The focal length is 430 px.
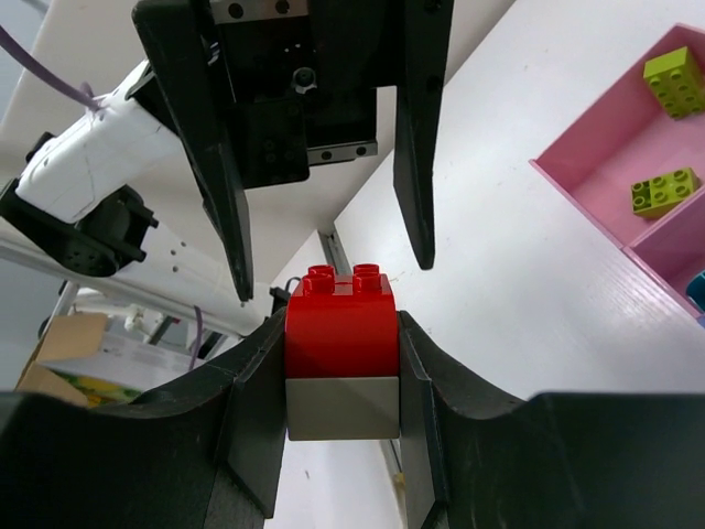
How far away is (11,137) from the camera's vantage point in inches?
26.28

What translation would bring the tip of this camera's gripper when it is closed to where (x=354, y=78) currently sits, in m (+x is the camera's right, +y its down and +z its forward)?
(0.002, -0.105, 0.055)

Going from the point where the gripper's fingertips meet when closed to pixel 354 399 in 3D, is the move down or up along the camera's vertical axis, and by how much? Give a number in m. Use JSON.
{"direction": "down", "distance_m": 0.019}

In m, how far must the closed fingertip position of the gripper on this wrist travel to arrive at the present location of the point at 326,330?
0.03

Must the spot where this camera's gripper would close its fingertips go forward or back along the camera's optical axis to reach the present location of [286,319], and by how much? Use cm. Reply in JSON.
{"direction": "back", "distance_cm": 2.6}

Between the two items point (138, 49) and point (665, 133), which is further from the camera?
point (138, 49)

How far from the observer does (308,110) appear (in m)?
0.22

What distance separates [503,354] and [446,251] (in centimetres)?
17.8

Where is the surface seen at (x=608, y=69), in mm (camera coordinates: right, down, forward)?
(291, -226, 505)

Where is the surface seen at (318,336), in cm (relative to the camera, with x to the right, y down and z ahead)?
(-1.2, 2.0, 11.8)

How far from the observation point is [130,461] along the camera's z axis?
0.05m

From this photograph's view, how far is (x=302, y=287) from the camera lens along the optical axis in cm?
13.9

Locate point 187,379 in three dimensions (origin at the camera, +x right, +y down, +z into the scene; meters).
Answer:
(-0.034, 0.023, 0.085)

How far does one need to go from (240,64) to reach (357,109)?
0.208 ft

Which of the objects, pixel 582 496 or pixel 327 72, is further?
pixel 327 72

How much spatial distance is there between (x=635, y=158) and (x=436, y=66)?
345 millimetres

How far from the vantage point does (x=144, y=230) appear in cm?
47.5

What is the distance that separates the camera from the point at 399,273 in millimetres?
650

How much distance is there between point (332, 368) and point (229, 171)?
0.11 metres

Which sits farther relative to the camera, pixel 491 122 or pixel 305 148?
pixel 491 122

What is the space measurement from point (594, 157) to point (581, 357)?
209 millimetres

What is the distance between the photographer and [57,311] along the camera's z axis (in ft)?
3.17

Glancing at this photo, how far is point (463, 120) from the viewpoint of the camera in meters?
0.69

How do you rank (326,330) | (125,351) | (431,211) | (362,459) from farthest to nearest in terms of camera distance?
1. (125,351)
2. (362,459)
3. (431,211)
4. (326,330)

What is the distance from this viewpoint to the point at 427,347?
0.342 ft

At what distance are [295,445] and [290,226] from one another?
426mm

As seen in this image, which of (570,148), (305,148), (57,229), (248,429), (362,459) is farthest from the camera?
(362,459)
